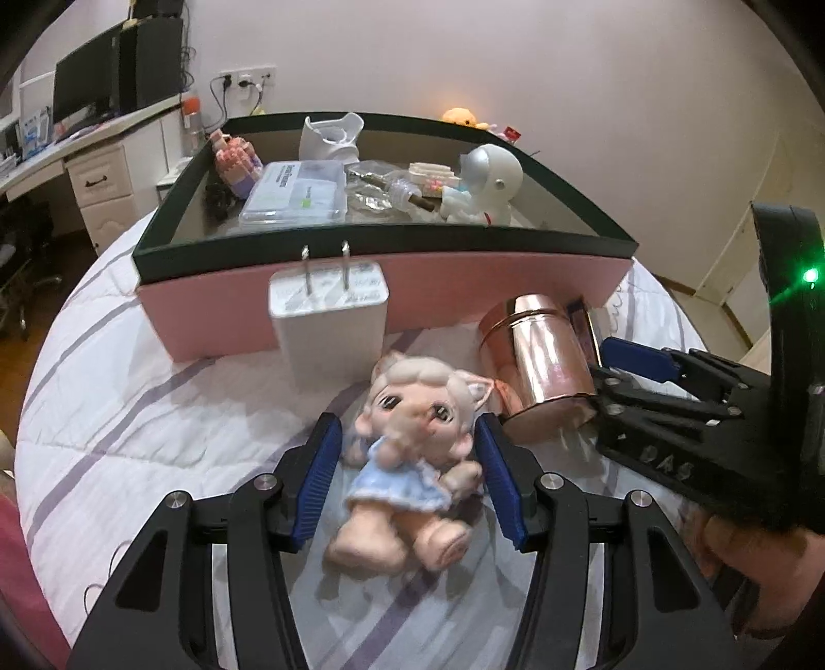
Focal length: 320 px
<question>If a person has spotted the white plug adapter, is looking rightward in the picture the right advice for finding the copper-pink cup?</question>
<answer>Yes</answer>
<question>If this photo were cropped to just its right half, would most of the copper-pink cup survive the crop?</question>
<answer>Yes</answer>
